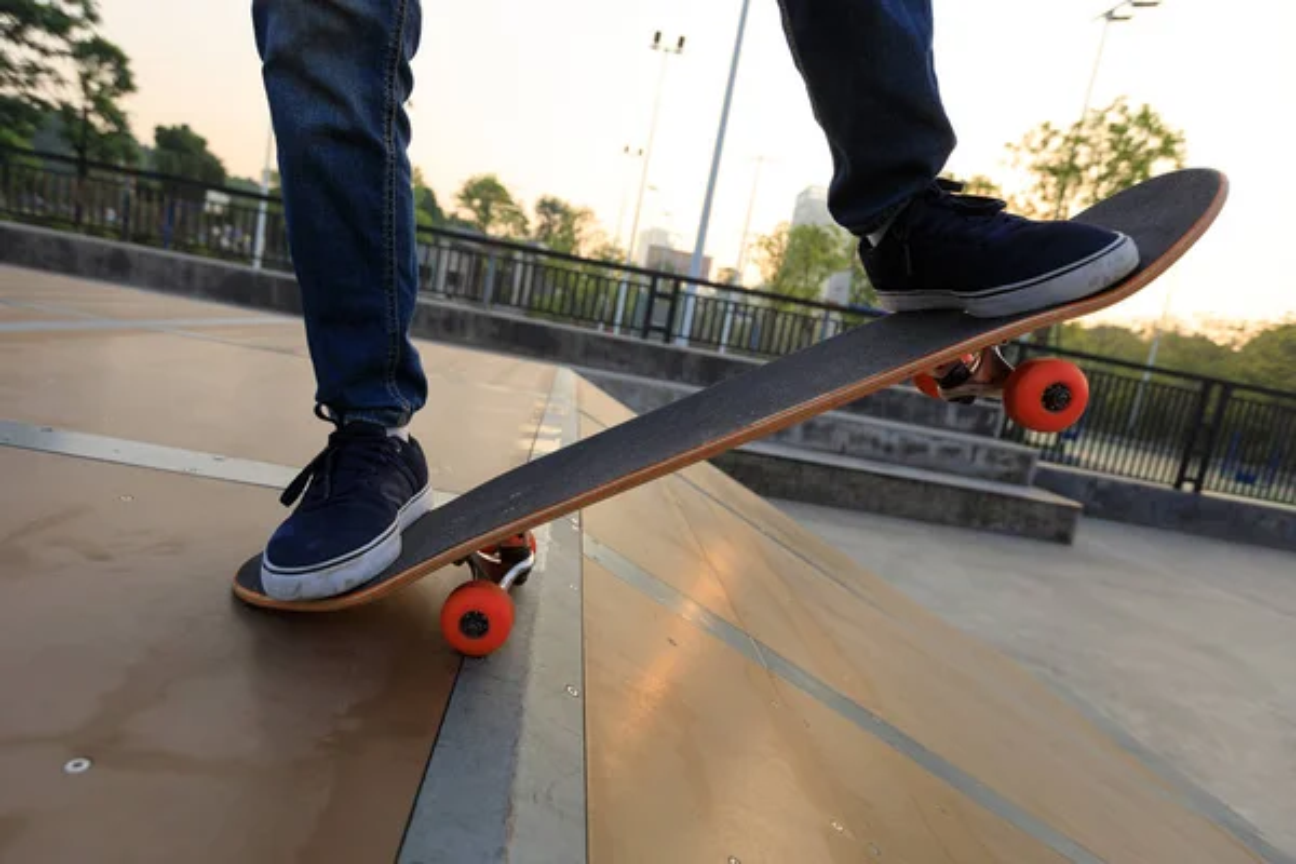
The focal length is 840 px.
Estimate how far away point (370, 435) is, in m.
0.634
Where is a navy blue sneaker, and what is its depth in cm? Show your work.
Location: (988, 258)
Endpoints: (860, 253), (1137, 262)
Size in the image = sqrt((1137 - 860)^2 + (262 - 253)^2) = 277 px
True size: about 21.8 cm
Distance = focal length * true size / size in the image = 840 * 21.8 / 277 = 66.1 cm
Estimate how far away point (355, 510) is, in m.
0.585
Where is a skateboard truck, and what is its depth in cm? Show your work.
Location: (1014, 385)
Endpoints: (916, 374), (1087, 400)
Size in the image = sqrt((1087 - 916)^2 + (400 - 374)^2) = 173 px
True size: about 14.1 cm
Distance = focal length * true size / size in the image = 840 * 14.1 / 173 = 68.5 cm
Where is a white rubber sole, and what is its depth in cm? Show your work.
Location: (1031, 288)
Endpoints: (882, 307), (1137, 264)
Size in the image = sqrt((1137 - 882)^2 + (307 - 264)^2) = 259 px
True size: about 19.0 cm
Distance = focal length * true size / size in the image = 840 * 19.0 / 259 = 61.6 cm
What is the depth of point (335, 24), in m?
0.570
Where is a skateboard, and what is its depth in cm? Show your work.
Location: (767, 411)
Endpoints: (249, 601), (1225, 195)
Size in the image = sqrt((1225 - 249)^2 + (601 - 195)^2) = 1057 px
True size: about 79.3 cm
Distance = focal length * true size / size in the image = 840 * 79.3 / 1057 = 63.0 cm
